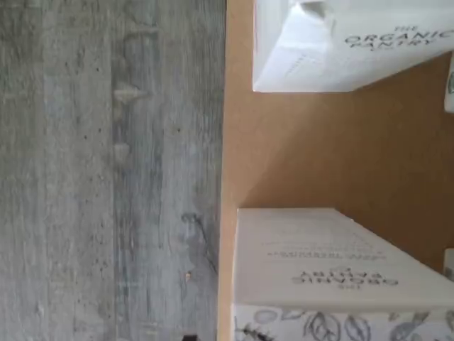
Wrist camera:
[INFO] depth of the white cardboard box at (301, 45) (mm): 138
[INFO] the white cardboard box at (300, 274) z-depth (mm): 132
